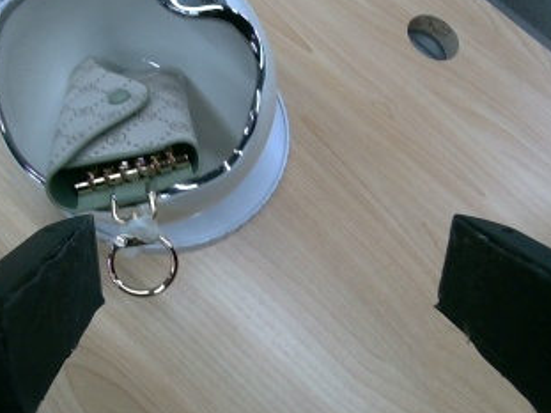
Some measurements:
At what distance from the camera does the case at (119, 126) appear (meters)? A rough figure will do. Number only.
Answer:
0.16
Measure the case at (119, 126) to the point at (176, 183), straight line. In meters, please. A rough figure will do. Number only.
Answer:
0.04
distance camera the point at (286, 50)
In meters, please. A rough figure will do. Number only.
Answer:
0.31
I'm wondering how far the point at (213, 94) is from the point at (452, 39). In meters, please. A rough figure will do. Number only.
Answer:
0.26
Is the point at (454, 353) more in the foreground than the point at (98, 328)? True or false?
Answer:
false
Please report the distance between the lens and the point at (213, 94). In meters, please. A rough figure will do. Number only.
Answer:
0.22
